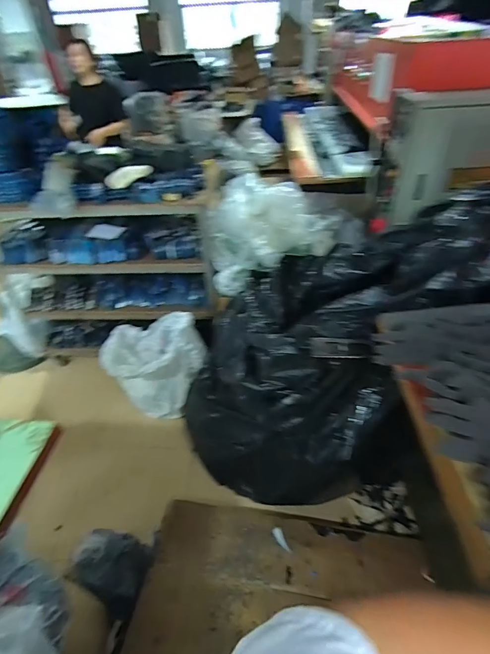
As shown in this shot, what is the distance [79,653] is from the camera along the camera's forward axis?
999 millimetres

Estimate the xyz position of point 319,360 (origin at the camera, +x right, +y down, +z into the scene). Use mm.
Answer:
(180, 81, 861)

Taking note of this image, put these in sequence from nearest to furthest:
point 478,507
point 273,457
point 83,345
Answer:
point 478,507
point 273,457
point 83,345

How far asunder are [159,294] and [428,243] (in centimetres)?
142.0

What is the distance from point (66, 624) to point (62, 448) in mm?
869

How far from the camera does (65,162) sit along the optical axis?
1556 millimetres

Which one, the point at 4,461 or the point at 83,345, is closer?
the point at 4,461

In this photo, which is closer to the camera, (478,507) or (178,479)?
(478,507)

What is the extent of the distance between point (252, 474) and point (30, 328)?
156.2 centimetres

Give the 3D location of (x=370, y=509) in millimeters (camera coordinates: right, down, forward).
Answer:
(521, 758, 1473)

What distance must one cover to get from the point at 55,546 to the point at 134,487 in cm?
35.3

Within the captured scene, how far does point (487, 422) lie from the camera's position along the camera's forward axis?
51.0 centimetres

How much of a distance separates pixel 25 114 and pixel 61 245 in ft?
1.889

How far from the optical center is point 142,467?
1670 mm

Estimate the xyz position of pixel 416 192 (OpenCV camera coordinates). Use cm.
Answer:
(58.2, -45.6, 120.3)

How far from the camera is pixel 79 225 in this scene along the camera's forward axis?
1.817 m

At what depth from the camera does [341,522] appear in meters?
1.405

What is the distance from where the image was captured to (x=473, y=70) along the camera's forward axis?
48.14 inches

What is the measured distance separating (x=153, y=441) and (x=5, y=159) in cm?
147.8

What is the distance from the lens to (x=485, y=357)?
63.2 centimetres

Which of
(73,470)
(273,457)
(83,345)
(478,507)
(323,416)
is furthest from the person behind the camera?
(83,345)

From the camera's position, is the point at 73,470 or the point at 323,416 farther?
the point at 73,470

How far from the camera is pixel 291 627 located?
0.253m
